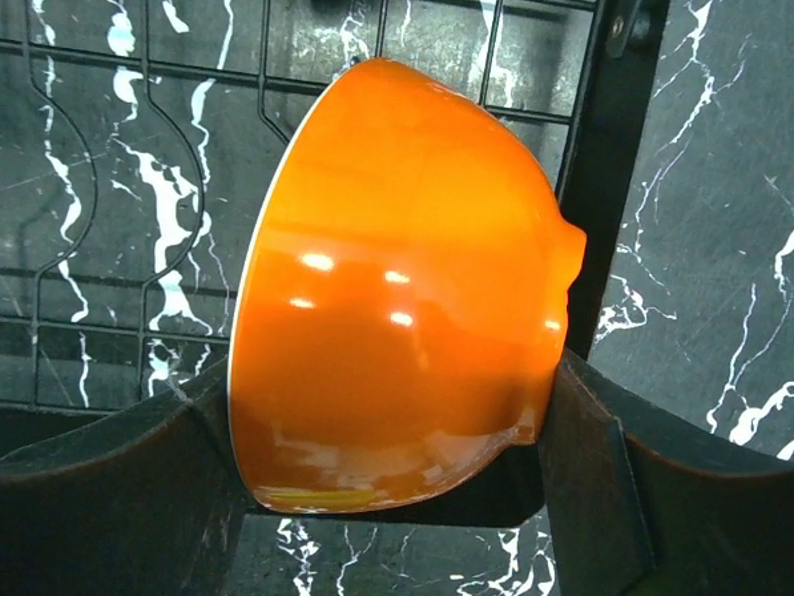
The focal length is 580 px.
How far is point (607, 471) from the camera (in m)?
0.084
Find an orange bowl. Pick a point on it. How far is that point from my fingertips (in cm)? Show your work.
Where the fingertips would meet: pixel (404, 351), depth ≈ 14.9 cm
Orange bowl: pixel (415, 257), depth ≈ 10.2 cm
Ahead = object depth - fingertip depth = 10.2 - 14.9 = -4.7 cm
Right of the fingertips ≈ 0.4 cm
Down from the fingertips ≈ -2.2 cm
Distance = √(ahead² + right² + down²) = √((-4.7)² + 0.4² + (-2.2)²) = 5.2 cm
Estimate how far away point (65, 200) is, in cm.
20.9
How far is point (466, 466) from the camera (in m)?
0.119
